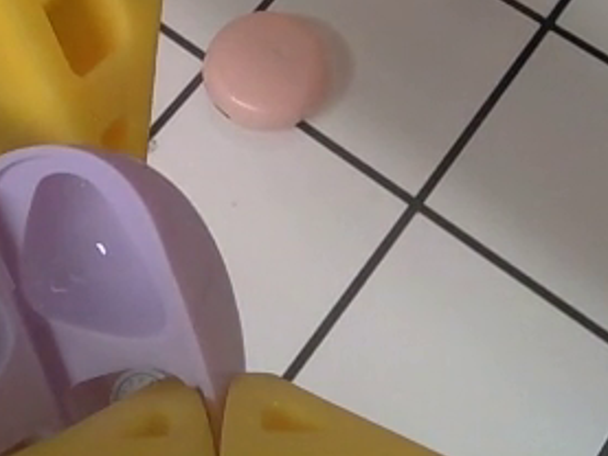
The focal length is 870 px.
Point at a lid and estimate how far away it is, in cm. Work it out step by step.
Pixel: (91, 255)
Edge pixels: (28, 315), (209, 237)
Apparent size = sqrt((209 - 28)**2 + (315 - 237)**2) = 197 px
True size ~ 2.1 cm
Depth = focal length * true size / apparent size = 870 * 2.1 / 197 = 9.3 cm
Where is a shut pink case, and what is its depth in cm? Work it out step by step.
Pixel: (271, 71)
Edge pixels: (203, 70), (330, 70)
Apparent size = 330 - 203 = 127 px
True size ~ 5.0 cm
Depth = focal length * true size / apparent size = 870 * 5.0 / 127 = 34.3 cm
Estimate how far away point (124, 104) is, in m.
0.104
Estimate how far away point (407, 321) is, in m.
0.314
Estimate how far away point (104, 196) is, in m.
0.081
